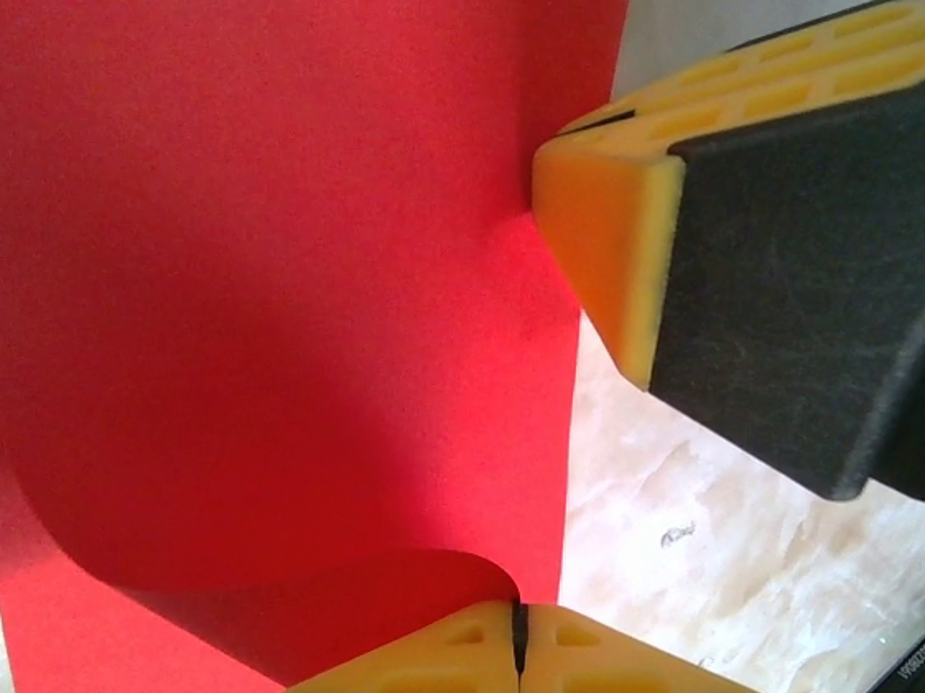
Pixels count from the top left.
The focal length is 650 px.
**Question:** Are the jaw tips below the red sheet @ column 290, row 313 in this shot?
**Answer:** yes

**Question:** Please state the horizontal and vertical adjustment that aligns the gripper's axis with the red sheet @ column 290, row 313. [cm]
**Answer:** left by 3.6 cm, up by 4.0 cm

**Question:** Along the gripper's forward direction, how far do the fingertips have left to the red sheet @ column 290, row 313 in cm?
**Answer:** 2.6 cm

